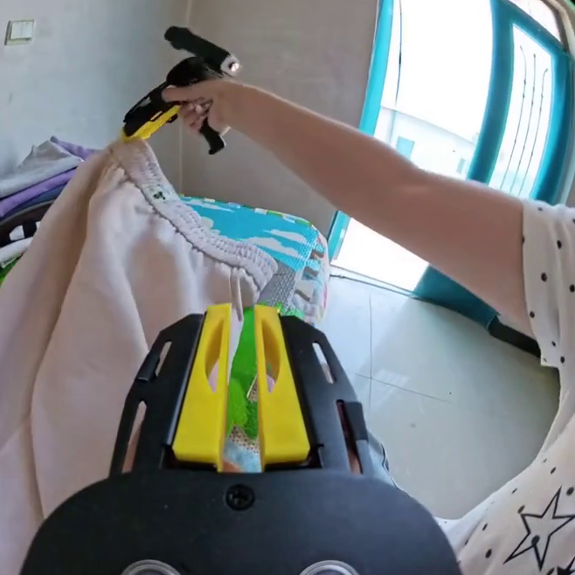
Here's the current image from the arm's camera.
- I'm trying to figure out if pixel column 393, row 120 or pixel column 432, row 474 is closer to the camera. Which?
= pixel column 432, row 474
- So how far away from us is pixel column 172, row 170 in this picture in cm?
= 128.6
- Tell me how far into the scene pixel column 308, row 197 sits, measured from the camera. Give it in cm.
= 132.8
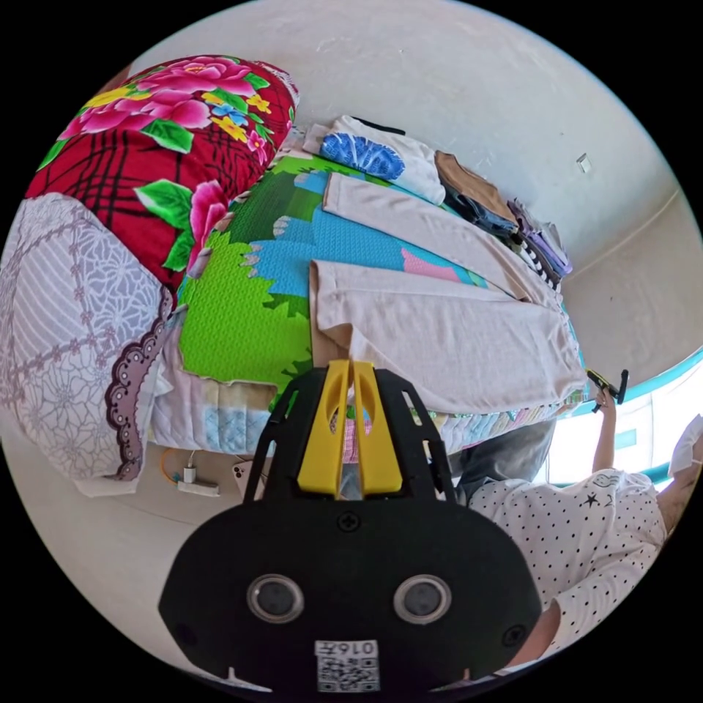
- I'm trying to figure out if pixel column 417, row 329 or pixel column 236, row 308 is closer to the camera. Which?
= pixel column 236, row 308
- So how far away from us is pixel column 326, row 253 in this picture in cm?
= 25.3
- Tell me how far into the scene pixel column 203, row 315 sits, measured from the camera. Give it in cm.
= 17.1
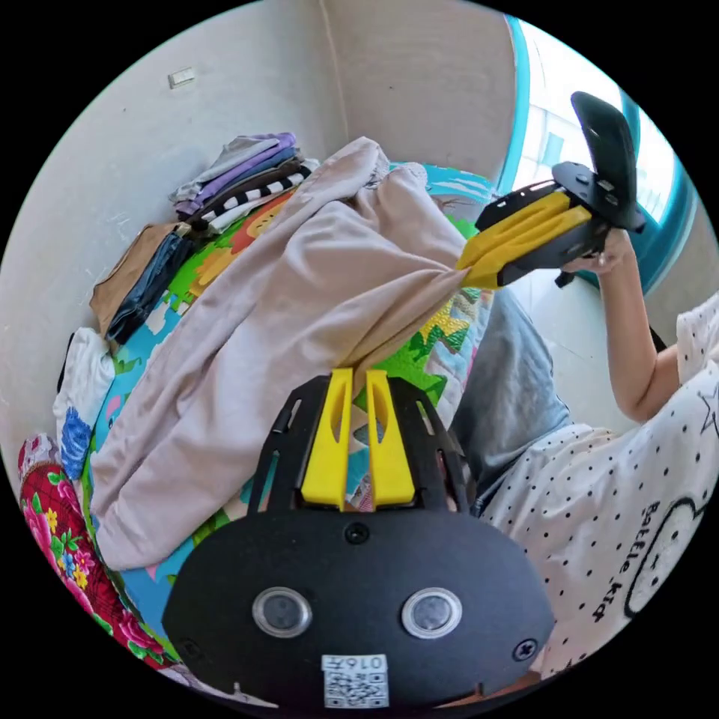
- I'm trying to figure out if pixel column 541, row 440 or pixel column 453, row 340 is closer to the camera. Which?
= pixel column 453, row 340
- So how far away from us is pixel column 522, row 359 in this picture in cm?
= 32.0
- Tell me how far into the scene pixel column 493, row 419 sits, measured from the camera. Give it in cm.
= 34.0
